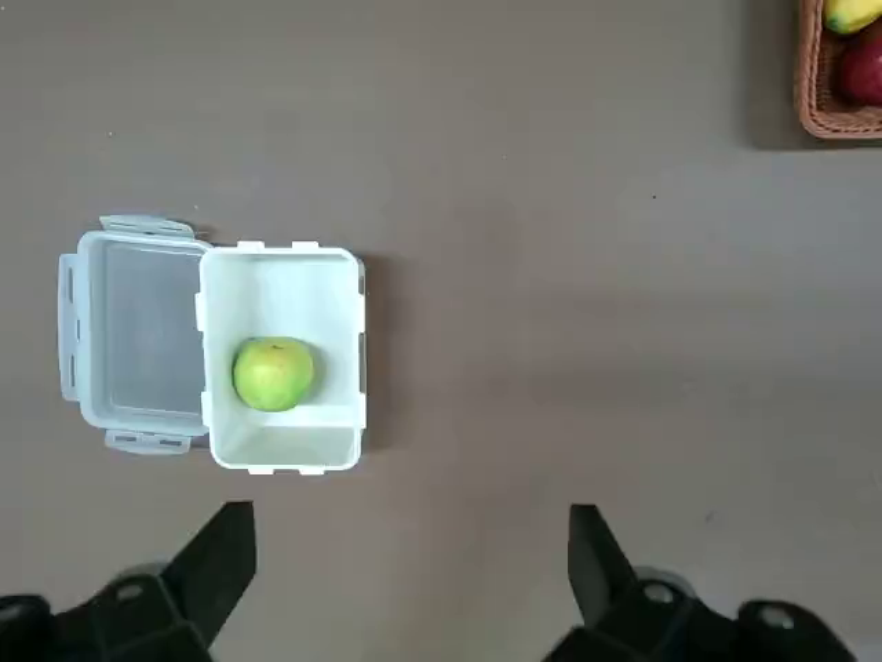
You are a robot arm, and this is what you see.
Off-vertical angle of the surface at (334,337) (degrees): 89 degrees
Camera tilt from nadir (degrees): 7 degrees
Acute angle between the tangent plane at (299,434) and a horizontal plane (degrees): 81 degrees
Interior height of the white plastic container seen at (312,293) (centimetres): 10.1 centimetres
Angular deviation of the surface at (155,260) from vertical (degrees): 86 degrees
